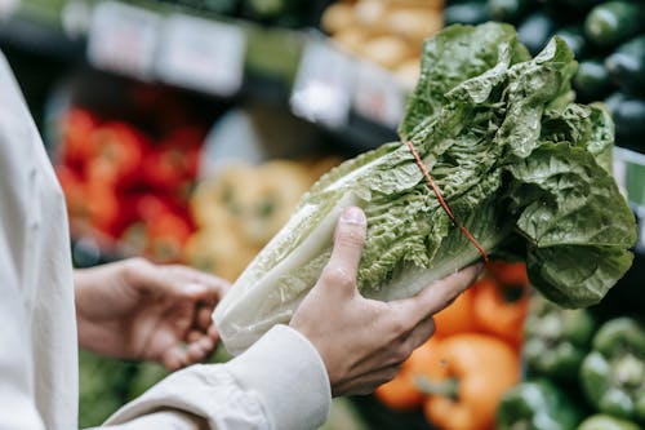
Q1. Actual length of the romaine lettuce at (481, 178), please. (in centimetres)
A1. Roughly 26.9 cm

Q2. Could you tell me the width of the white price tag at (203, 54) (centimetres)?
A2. Roughly 9.6 cm

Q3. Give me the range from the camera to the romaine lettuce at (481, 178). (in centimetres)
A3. Roughly 81.0 cm

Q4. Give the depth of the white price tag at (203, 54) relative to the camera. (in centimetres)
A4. Roughly 153.5 cm

